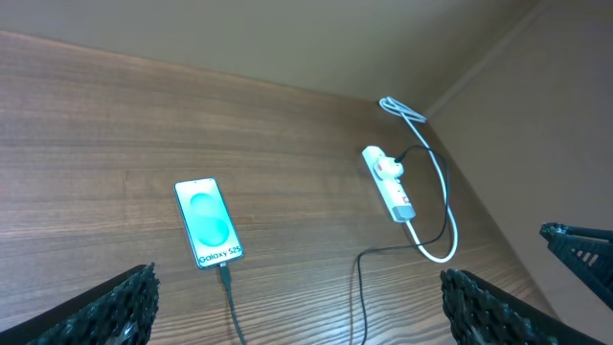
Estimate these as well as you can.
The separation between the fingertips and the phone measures 409mm.
